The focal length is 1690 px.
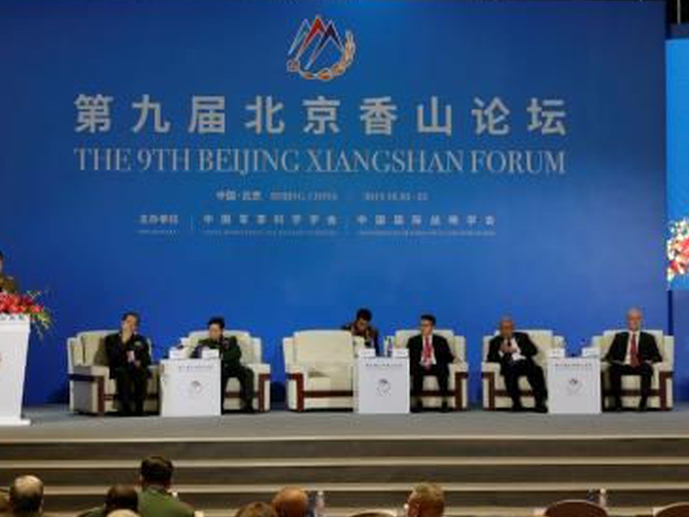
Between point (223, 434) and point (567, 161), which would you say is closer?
point (223, 434)

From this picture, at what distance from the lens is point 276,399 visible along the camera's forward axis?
16.7 metres

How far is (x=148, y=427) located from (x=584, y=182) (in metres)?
5.79

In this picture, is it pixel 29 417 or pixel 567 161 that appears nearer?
pixel 29 417

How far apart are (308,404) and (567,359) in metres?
2.35

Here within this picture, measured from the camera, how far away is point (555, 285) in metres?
16.8

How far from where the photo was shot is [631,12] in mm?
16800

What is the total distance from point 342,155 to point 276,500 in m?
9.92

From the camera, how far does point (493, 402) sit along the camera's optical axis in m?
15.4

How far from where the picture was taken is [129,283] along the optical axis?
16421mm

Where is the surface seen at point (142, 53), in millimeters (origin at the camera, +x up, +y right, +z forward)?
(2003, -1975, 16534)

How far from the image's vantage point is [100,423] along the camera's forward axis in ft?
44.7

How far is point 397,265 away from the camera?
16698mm

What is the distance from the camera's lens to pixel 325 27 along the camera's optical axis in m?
16.7

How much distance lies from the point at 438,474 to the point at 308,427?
1.54 m

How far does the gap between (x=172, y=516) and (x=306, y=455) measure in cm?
442

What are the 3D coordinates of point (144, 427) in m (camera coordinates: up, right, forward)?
(-1.31, -1.55, 13.11)

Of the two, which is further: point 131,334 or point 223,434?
point 131,334

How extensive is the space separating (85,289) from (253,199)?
6.10 ft

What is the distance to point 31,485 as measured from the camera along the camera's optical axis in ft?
23.4

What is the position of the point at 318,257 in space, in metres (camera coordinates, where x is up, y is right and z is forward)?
(0.01, -0.26, 16.65)
